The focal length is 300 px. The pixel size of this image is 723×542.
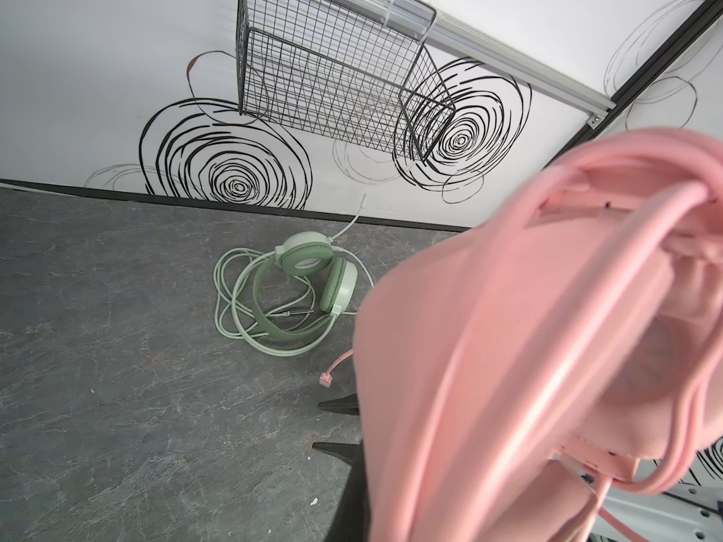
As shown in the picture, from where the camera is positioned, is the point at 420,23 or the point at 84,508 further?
the point at 420,23

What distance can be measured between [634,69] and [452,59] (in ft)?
1.419

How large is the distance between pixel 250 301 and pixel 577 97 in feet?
2.527

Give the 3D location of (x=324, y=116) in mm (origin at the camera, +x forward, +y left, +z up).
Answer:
(582, 68, 271)

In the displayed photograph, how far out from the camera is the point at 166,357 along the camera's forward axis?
1.578 feet

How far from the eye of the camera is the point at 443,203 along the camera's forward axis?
0.855 meters

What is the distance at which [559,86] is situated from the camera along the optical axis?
58.1 cm

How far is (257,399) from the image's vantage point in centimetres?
49.2

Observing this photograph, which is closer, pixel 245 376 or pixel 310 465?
pixel 310 465

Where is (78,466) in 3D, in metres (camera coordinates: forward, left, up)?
(0.390, 0.342, -0.222)

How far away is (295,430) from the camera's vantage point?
19.14 inches

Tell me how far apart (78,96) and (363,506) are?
670 millimetres

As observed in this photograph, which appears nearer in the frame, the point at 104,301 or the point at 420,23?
the point at 420,23

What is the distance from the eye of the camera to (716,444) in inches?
20.13

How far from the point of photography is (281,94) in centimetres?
54.0

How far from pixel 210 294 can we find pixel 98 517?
0.296 m

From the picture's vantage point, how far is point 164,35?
0.451 m

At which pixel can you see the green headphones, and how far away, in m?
(310,277), 0.639 m
